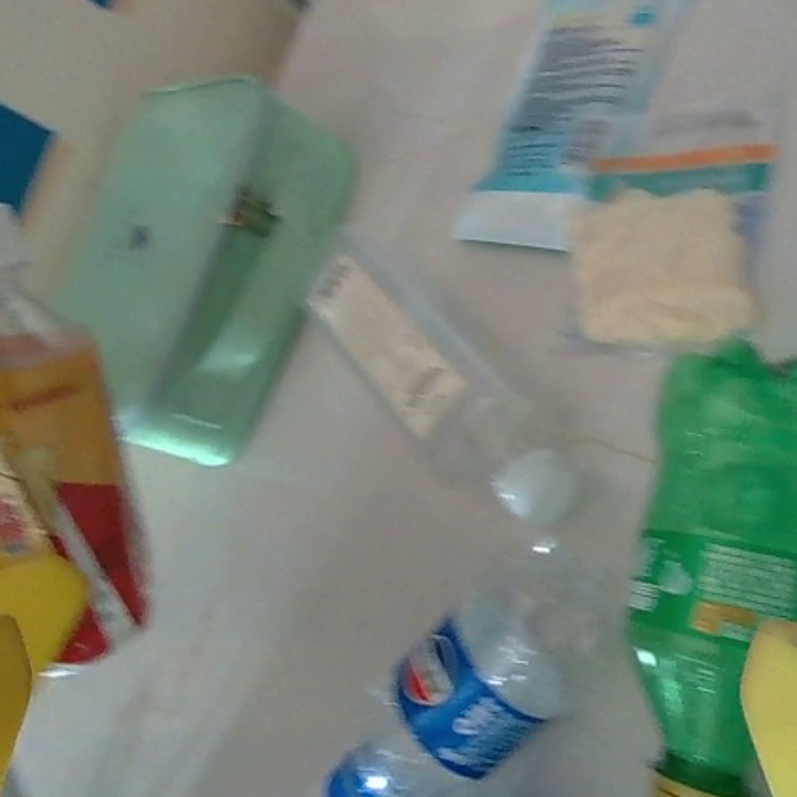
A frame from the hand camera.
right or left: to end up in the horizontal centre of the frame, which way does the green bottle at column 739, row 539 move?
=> left
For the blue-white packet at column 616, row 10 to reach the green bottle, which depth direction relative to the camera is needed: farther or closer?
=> closer
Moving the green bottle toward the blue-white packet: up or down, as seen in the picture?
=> up
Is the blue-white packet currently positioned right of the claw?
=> yep
